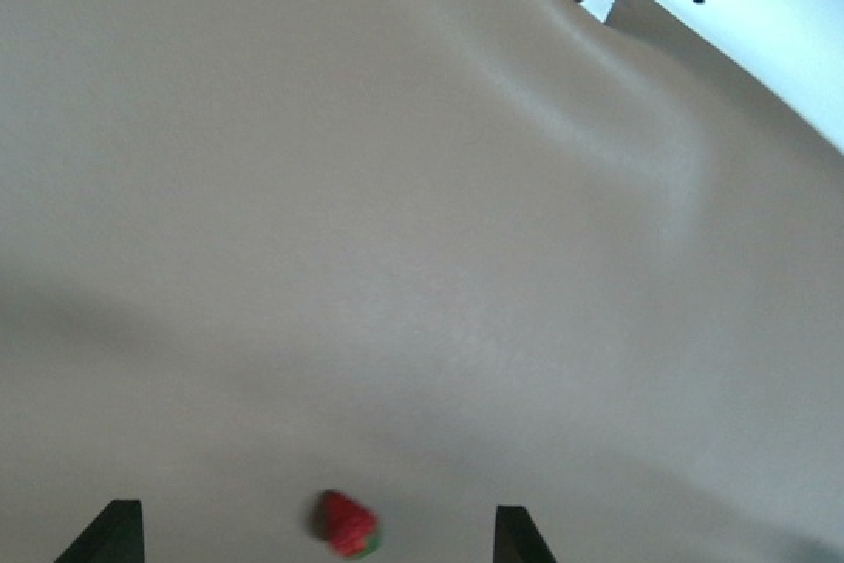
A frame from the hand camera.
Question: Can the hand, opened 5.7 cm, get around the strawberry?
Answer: yes

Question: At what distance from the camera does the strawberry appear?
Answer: ~33.9 cm

